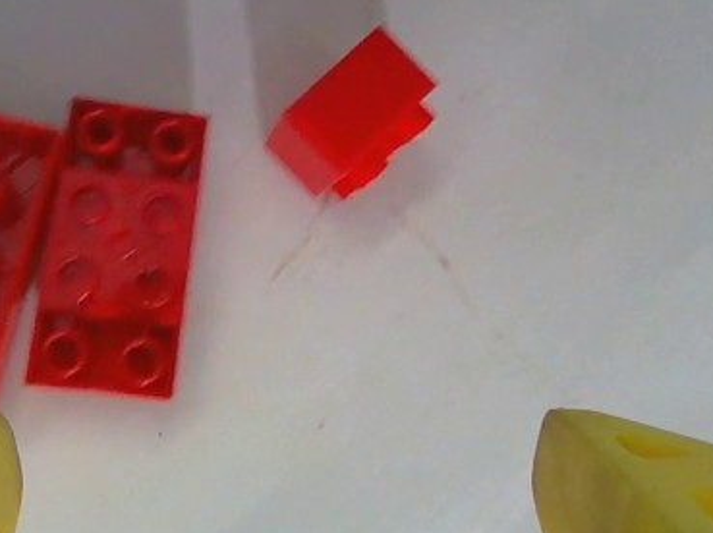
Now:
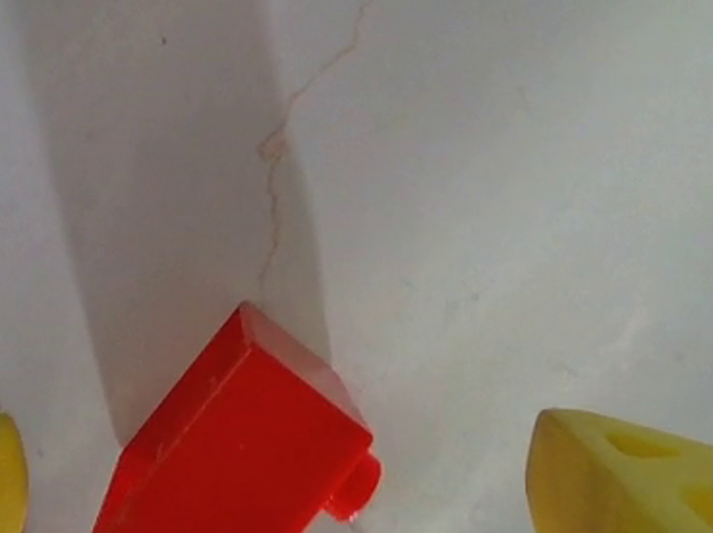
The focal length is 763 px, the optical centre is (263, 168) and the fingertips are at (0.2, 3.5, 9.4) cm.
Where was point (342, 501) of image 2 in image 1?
[405, 127]
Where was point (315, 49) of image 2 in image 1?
out of view
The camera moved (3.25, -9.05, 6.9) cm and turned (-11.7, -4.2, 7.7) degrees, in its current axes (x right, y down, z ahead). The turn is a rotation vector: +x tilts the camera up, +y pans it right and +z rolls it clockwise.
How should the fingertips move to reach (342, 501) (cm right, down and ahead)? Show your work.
Same point in image 1: (405, 127)
Lens distortion: small
With the camera's turn undone = (405, 127) rotated by (11.7, 4.2, -7.7) degrees = (452, -59)
Parallax in y = -59 - 501 = -560 px
Pixels from centre = -59 - 168 = -227 px
Depth = (focal length × move down - pixels from centre × move ahead) / parallax = (763 × (-9.05) - (-227) × 6.9) / (-560) = (-6905.15 - (-1566.3)) / (-560) = -5338.85 / (-560) = 9.5 cm
Right of the camera = (x - centre x) × depth / focal length = (342 - 263) × 9.5 / 763 = 1.0 cm
Down from the camera = (y - centre y) × depth / focal length = (501 - 168) × 9.5 / 763 = 4.1 cm
From the fingertips = (right, down, depth) - fingertips = (1.0, 4.1, 9.5) - (0.2, 3.5, 9.4) = (0.8, 0.6, 0.1) cm
Between the fingers? yes
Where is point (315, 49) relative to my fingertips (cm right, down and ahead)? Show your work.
Same point in image 1: out of view, so can't triangulate
Estimated depth ≈ 12.1 cm
Right of the camera = (x - centre x) × depth / focal length = (315 - 263) × 12.1 / 763 = 0.8 cm
Down from the camera = (y - centre y) × depth / focal length = (49 - 168) × 12.1 / 763 = -1.9 cm
From the fingertips = (right, down, depth) - fingertips = (0.8, -1.9, 12.1) - (0.2, 3.5, 9.4) = (0.6, -5.4, 2.7) cm
Between the fingers? no
